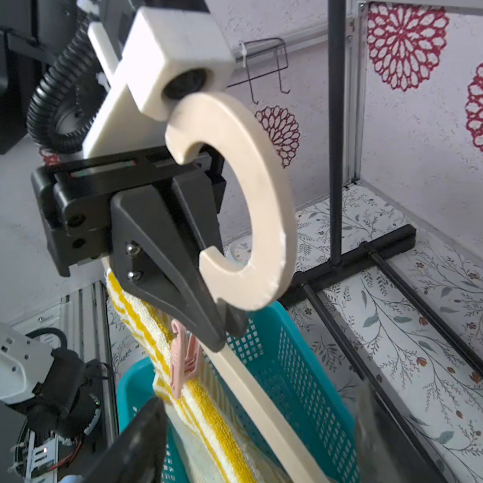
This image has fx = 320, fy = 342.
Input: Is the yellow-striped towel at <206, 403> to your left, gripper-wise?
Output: yes
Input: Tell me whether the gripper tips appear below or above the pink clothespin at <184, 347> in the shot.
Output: below
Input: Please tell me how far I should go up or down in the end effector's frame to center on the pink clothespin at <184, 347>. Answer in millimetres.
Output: down by 72 mm
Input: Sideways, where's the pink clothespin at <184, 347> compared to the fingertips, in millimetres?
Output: left by 54 mm
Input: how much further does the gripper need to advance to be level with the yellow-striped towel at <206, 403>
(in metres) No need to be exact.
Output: 0.08 m
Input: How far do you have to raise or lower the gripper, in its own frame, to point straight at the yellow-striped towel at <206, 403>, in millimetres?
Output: down by 100 mm
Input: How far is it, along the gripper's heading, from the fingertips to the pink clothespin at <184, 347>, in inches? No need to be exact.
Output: 4 in
